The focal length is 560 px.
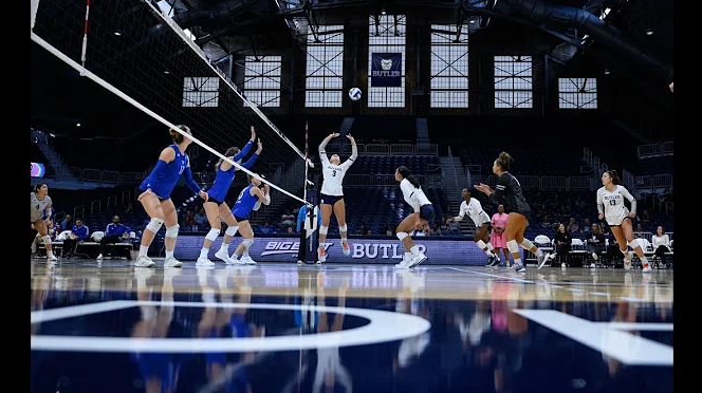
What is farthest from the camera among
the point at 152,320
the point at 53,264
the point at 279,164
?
the point at 279,164

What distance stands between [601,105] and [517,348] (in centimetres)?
2963

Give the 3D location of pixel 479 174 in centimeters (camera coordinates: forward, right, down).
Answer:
(2501, 570, -96)

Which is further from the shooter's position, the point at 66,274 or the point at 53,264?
the point at 53,264

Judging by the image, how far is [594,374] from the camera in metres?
0.95

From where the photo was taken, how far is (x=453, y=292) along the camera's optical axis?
315 centimetres

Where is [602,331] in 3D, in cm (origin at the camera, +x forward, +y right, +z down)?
(152, 68, 36)

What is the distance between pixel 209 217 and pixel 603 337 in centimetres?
730

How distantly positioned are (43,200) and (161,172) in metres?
4.40

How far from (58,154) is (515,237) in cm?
2483

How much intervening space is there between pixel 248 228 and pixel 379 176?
15435mm

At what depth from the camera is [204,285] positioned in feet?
10.7

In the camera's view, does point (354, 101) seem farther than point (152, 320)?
Yes

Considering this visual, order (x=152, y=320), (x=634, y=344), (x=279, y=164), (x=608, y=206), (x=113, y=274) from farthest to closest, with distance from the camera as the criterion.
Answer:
(x=279, y=164) → (x=608, y=206) → (x=113, y=274) → (x=152, y=320) → (x=634, y=344)

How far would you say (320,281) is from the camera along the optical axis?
13.3ft

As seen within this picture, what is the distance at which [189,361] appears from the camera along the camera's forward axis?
1.01 metres

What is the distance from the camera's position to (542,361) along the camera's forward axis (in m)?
1.06

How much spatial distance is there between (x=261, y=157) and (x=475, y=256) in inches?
288

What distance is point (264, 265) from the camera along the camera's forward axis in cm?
914

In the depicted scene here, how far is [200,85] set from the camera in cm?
2649

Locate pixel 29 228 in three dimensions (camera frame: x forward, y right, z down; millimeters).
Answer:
(734, -418, 42)

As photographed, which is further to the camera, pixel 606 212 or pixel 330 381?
pixel 606 212

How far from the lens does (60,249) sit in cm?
1594
